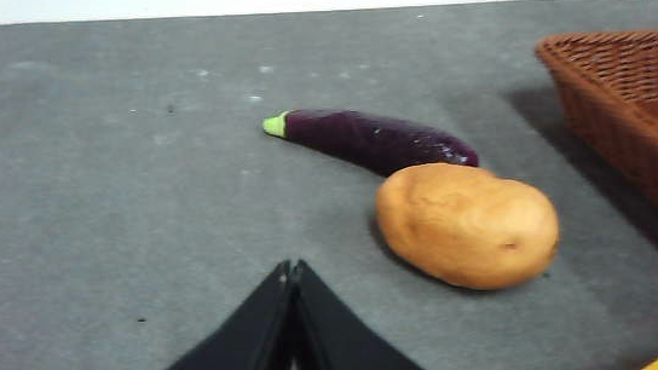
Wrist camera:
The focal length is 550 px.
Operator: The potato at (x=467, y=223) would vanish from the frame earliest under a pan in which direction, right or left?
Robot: left
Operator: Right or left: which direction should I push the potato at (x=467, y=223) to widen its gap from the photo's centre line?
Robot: right
